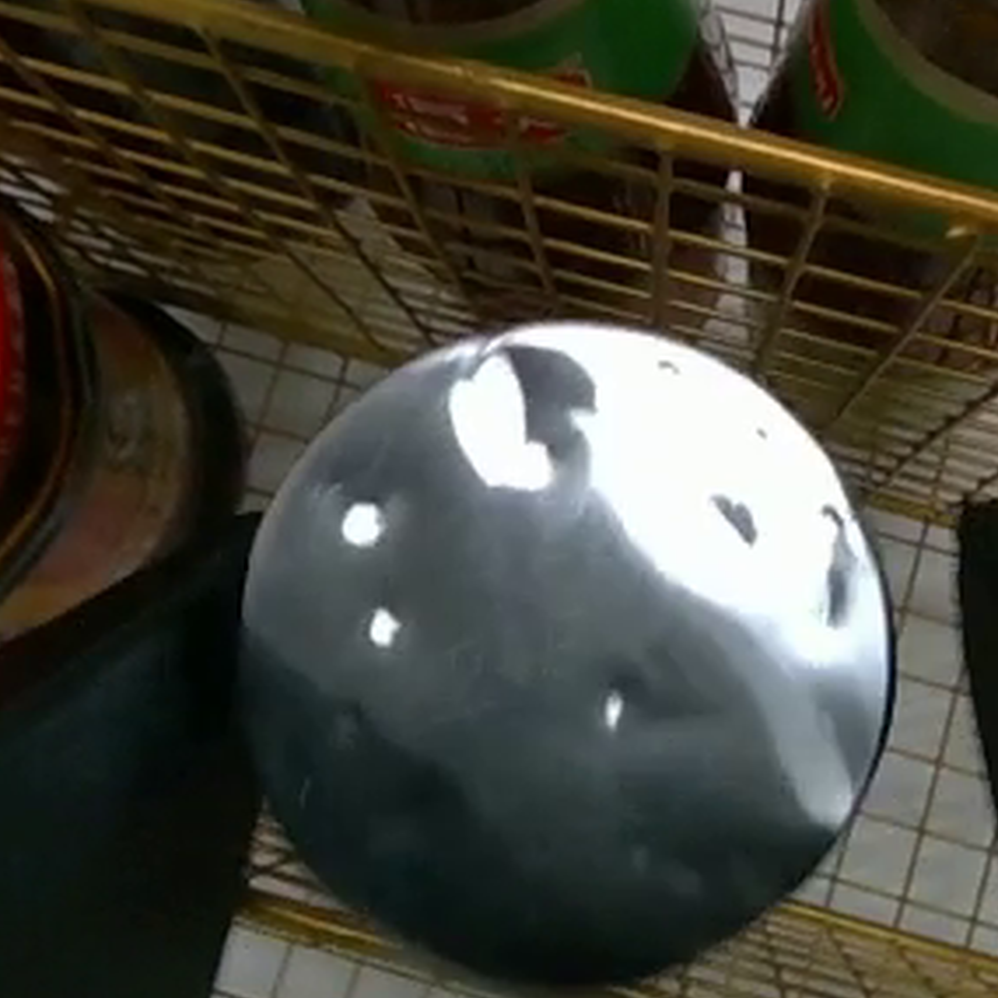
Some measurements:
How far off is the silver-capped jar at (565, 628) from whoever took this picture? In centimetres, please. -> 11.3
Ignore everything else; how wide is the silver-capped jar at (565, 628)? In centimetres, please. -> 5.5
